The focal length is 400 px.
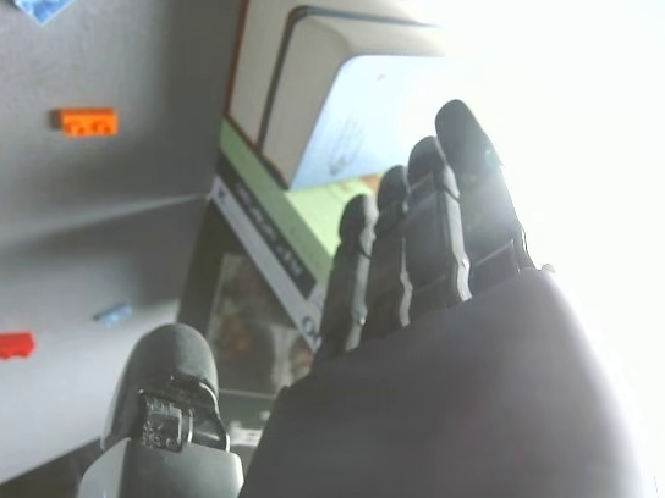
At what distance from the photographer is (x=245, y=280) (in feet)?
1.15

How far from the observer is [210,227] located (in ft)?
1.24

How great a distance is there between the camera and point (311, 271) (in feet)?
0.94

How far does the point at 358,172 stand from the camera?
328mm

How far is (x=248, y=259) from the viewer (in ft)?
1.15
